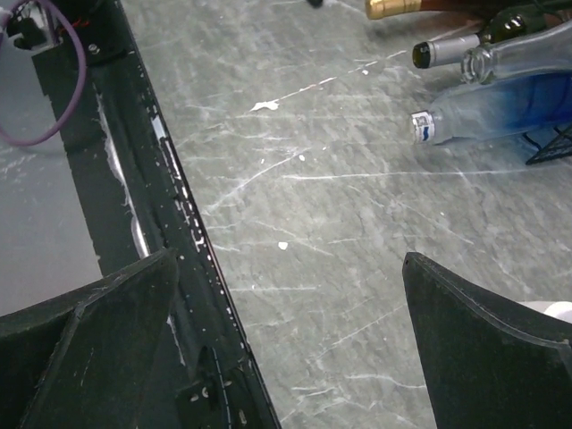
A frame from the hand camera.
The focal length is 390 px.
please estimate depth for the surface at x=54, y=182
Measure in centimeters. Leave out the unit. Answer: 46.3
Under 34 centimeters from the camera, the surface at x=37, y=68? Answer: No.
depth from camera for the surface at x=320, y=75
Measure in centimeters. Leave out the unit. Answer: 48.7
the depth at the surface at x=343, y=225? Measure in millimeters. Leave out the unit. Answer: 431
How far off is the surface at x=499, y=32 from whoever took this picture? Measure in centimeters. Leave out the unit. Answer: 41.7
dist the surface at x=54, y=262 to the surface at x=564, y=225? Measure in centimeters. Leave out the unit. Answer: 56.8
